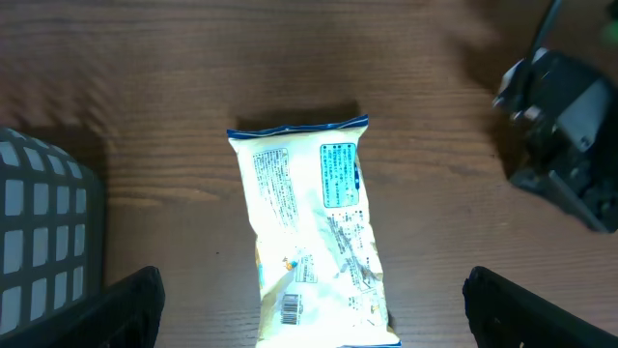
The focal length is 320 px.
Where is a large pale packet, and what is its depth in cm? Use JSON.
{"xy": [305, 194], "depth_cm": 28.4}
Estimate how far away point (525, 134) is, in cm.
32.8
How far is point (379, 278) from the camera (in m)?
0.289
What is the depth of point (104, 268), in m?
0.314
